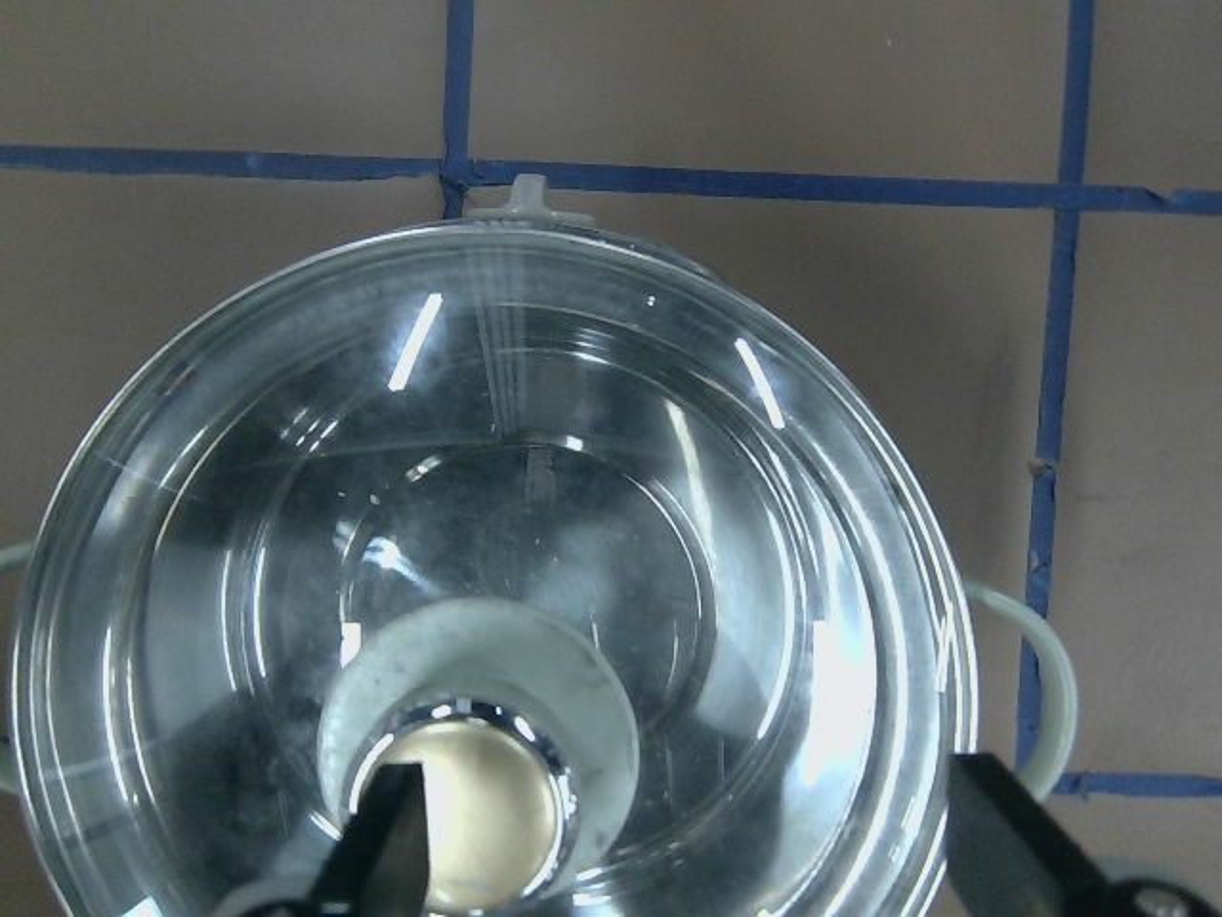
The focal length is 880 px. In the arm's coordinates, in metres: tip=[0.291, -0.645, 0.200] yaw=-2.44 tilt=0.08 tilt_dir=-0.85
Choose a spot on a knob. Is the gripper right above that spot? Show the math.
Knob: at (468, 812)
Spot straight below the gripper: (651, 612)
Gap right in the picture ~ -0.039 m
Gap up in the picture ~ -0.006 m
Picture right, in the arm's axes = (cos(yaw), sin(yaw)) = (cos(-2.44), sin(-2.44)) = (-0.764, -0.645)
Picture up, in the arm's axes = (-sin(yaw), cos(yaw)) = (0.645, -0.764)
Move = gap right * picture right + gap up * picture up = -0.039 * (-0.764, -0.645) + (-0.006) * (0.645, -0.764) = (0.026, 0.030) m
Target = tip + move = (0.291, -0.645) + (0.026, 0.030) = (0.317, -0.615) m
Length of the move = sqrt(0.026**2 + 0.030**2) = 0.040 m
Lined up (within 0.02 m)? 0.040 >= 0.02, so no
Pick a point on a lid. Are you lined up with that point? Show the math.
Lid: at (631, 478)
Spot straight below the gripper: (651, 612)
Gap right in the picture ~ -0.007 m
Gap up in the picture ~ 0.049 m
Picture right, in the arm's axes = (cos(yaw), sin(yaw)) = (cos(-2.44), sin(-2.44)) = (-0.764, -0.645)
Picture up, in the arm's axes = (-sin(yaw), cos(yaw)) = (0.645, -0.764)
Move = gap right * picture right + gap up * picture up = -0.007 * (-0.764, -0.645) + 0.049 * (0.645, -0.764) = (0.037, -0.033) m
Target = tip + move = (0.291, -0.645) + (0.037, -0.033) = (0.328, -0.678) m
Length of the move = sqrt(0.037**2 + (-0.033)**2) = 0.050 m
Lined up (within 0.02 m)? 0.050 >= 0.02, so no
